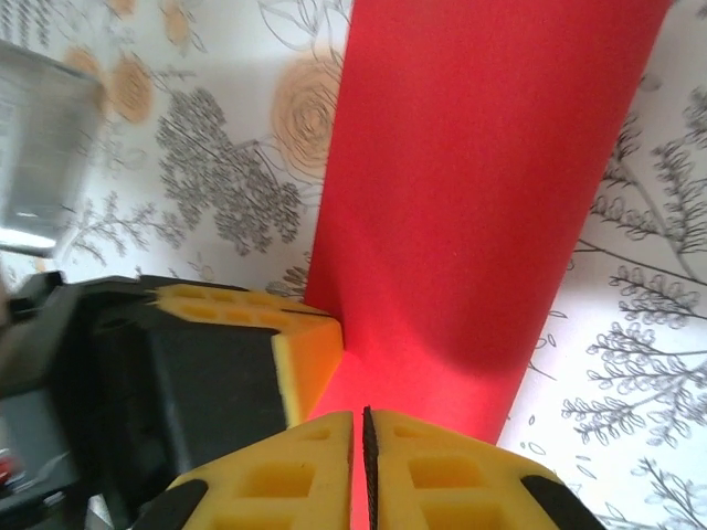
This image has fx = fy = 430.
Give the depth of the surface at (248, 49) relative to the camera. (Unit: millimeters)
The camera is 154 mm from the surface at (248, 49).
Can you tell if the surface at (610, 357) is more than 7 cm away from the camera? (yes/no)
yes
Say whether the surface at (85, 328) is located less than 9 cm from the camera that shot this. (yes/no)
no
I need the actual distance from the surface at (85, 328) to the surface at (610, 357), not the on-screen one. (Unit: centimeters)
About 14.4 cm, straight-line.
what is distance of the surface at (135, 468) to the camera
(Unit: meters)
0.120 m.
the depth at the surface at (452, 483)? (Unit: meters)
Its depth is about 0.072 m.
